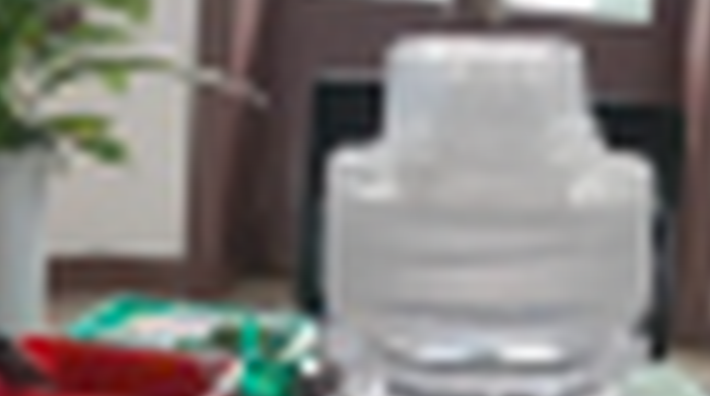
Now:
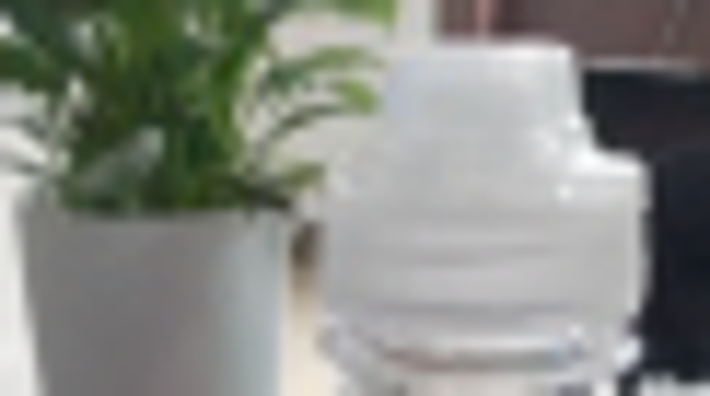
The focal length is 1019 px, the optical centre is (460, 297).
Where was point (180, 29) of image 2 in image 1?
out of view
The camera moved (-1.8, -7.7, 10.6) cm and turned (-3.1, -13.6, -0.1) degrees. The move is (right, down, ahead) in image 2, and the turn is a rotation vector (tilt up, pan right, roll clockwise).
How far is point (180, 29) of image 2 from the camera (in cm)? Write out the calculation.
Match in image 1: out of view, so can't triangulate
Estimated depth ~ 46.8 cm
